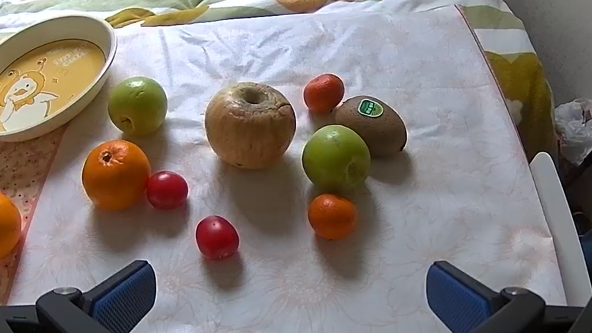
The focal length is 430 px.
With the photo rotated by two full turns, is the kiwi to the right or left of the red fruit at x=217, y=237?
Answer: right
If a loop walks image rows from top to bottom, which of the kiwi or the red fruit at x=217, y=237 does it hit first?
Answer: the kiwi
In standard image coordinates, is the x value of the orange at x=116, y=167 less than half the image width?
Answer: yes
Which direction, right or left, would you tug the orange at x=116, y=167 to get it farther from the middle of the image?
Answer: left
Always grabbing the rightmost remaining item in view, which of the red fruit at x=217, y=237 or the kiwi gets picked second?
Answer: the red fruit
